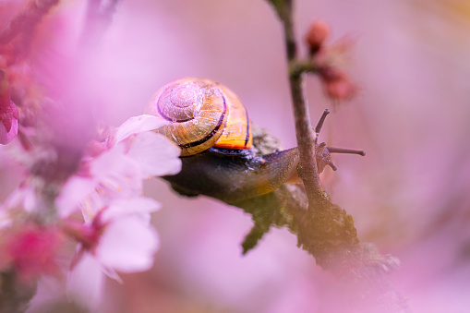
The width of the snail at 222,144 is twenty-two millimetres.
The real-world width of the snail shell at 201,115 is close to twenty-two millimetres.
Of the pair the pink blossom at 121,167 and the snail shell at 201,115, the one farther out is the snail shell.
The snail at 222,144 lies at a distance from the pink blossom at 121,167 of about forty-four millimetres.
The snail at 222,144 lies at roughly one hundred thirty-eight millimetres from the camera.
